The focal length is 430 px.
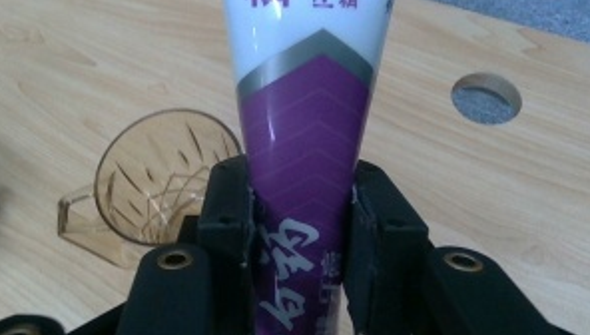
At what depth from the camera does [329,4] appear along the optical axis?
0.075 metres

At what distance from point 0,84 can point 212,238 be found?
1.353ft

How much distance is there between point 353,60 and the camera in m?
0.079

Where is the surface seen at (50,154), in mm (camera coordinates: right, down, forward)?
(-203, -11, 339)

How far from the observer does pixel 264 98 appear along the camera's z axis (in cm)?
8.1

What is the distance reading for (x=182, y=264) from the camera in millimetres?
72

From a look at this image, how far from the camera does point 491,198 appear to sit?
30.8 cm

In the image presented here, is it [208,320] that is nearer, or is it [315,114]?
[208,320]

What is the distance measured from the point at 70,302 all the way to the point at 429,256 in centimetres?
27.9

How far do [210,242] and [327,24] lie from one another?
1.68 inches

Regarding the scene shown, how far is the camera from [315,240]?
0.089 m

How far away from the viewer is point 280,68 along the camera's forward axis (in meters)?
0.078

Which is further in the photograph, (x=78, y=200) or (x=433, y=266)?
(x=78, y=200)

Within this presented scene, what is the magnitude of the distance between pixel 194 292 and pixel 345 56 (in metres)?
0.048

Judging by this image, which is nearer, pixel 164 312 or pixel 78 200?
pixel 164 312

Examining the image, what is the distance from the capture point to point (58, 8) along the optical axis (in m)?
0.427

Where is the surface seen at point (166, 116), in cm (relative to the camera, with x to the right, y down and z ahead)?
(-7.1, -2.8, 23.2)
